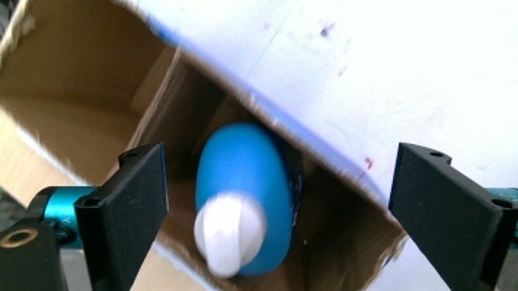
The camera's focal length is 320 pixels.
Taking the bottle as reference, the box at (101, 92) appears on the left side in the photo.
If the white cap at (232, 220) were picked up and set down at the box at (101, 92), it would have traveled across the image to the left.
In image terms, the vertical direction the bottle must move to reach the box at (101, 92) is up.
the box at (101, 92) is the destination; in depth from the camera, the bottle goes farther
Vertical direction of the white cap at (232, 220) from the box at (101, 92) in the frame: down
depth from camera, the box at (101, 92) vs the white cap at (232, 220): farther
